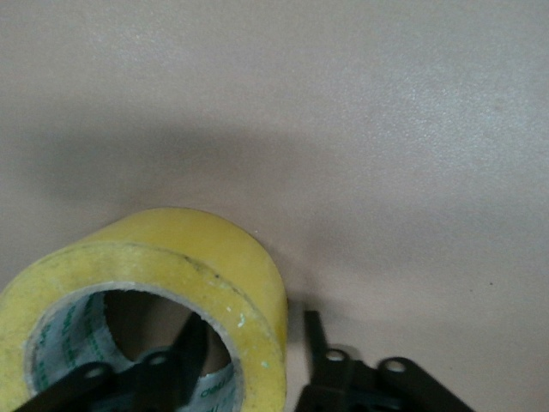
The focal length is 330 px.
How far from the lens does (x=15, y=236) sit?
0.482 feet

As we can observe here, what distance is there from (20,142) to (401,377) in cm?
17.0

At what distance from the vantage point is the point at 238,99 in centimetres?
13.1

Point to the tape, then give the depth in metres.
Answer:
(197, 249), 0.111 metres

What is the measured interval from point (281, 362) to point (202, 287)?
3.9cm

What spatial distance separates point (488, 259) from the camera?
14.0 cm

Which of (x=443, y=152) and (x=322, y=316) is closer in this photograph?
(x=443, y=152)

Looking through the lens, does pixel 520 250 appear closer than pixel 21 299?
No

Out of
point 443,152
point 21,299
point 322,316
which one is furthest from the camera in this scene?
point 322,316

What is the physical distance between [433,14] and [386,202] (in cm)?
7.2

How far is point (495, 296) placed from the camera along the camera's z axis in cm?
14.4

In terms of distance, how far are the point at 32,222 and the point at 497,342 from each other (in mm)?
216

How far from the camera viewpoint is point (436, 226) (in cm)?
13.8

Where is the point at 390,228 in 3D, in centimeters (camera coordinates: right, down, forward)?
(4.9, 0.9, 14.1)

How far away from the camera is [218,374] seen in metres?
0.159

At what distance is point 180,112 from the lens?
0.434 ft

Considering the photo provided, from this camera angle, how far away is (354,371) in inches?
4.38

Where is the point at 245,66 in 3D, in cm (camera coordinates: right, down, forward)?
(-1.2, -5.4, 12.7)
